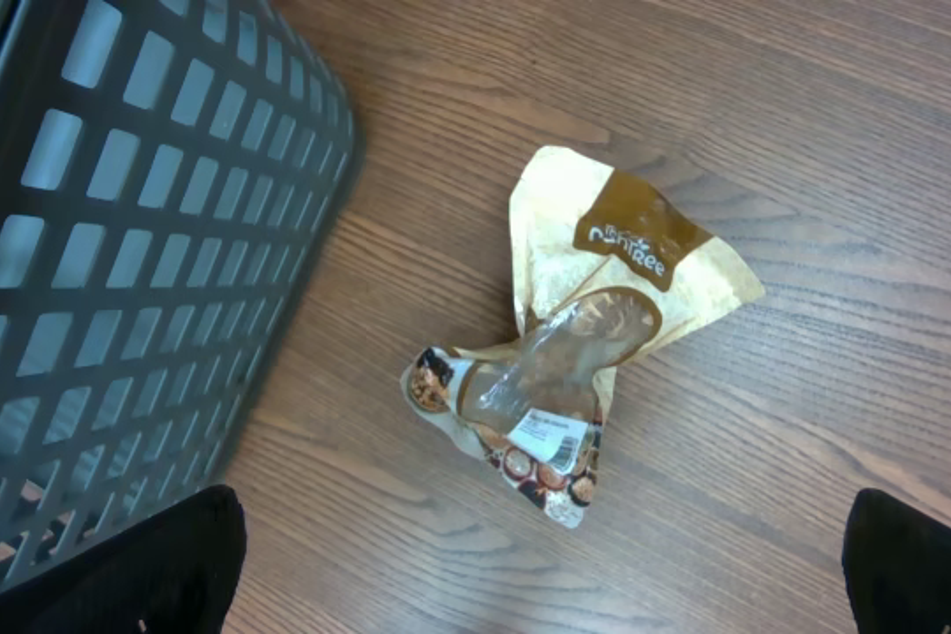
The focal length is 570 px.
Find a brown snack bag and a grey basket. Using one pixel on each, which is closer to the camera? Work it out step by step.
Brown snack bag: pixel (627, 279), depth ~ 32.7 cm
Grey basket: pixel (169, 155), depth ~ 24.0 cm
Compare the depths: 24.0 < 32.7
Closer: grey basket
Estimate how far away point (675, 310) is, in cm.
34.3
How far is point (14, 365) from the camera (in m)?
0.219
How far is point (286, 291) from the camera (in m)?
0.395
